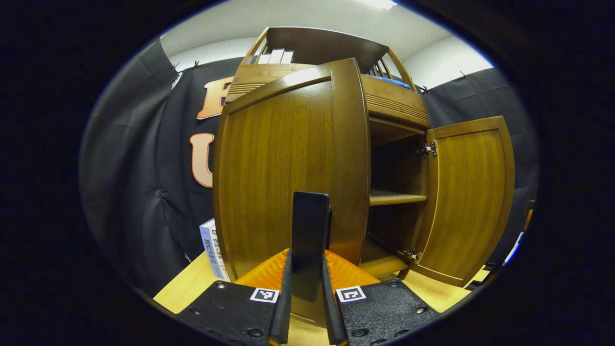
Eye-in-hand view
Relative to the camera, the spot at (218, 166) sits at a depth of 26.2 centimeters.
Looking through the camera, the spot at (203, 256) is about 47.8 centimeters away.
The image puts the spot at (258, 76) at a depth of 27.8 centimeters.
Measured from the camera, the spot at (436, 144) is 29.6 centimeters away.
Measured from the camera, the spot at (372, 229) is 64.8 centimeters away.
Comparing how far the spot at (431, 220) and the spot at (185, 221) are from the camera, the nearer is the spot at (431, 220).
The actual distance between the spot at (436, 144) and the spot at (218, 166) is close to 52.4 centimeters.
